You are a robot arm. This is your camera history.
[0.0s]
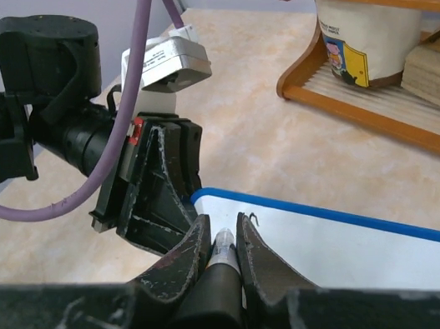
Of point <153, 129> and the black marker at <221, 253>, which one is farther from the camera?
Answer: point <153, 129>
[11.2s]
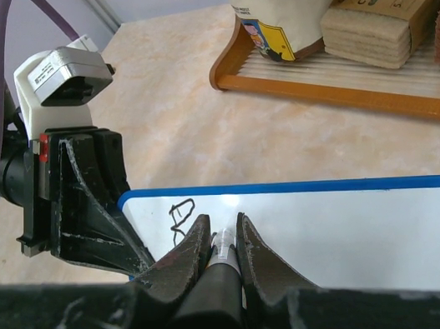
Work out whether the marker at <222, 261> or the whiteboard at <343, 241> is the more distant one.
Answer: the whiteboard
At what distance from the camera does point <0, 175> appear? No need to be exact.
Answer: approx. 27 centimeters
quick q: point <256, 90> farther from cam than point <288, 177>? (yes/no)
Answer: yes
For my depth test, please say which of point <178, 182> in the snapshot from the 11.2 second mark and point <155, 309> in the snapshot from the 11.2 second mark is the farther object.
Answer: point <178, 182> in the snapshot from the 11.2 second mark
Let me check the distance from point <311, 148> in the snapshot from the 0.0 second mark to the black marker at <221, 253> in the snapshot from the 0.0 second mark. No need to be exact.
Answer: approx. 35 centimeters
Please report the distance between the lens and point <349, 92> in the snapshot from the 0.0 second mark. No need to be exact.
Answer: approx. 45 centimeters
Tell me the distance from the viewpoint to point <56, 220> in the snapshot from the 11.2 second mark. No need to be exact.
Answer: approx. 25 centimeters
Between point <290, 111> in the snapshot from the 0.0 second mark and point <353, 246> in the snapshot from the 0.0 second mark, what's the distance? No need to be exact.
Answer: approx. 32 centimeters
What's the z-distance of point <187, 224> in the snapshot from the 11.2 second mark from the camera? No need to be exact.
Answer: approx. 23 centimeters
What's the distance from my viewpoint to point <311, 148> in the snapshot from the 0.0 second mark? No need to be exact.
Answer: approx. 43 centimeters
